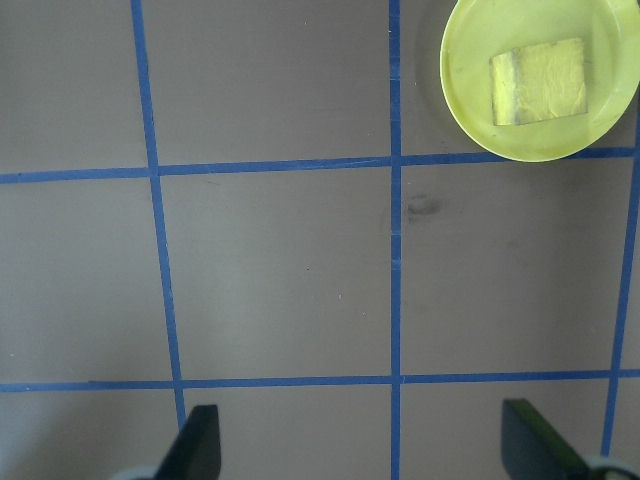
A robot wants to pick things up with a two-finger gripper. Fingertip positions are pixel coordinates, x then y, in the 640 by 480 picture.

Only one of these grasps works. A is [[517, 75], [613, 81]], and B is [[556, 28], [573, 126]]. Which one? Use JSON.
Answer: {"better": "B", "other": "finger_hits_object"}

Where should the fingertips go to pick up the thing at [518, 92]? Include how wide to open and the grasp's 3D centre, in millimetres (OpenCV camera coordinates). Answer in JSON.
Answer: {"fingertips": [[526, 39], [540, 128]], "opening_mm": 78, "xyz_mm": [185, -137, 409]}

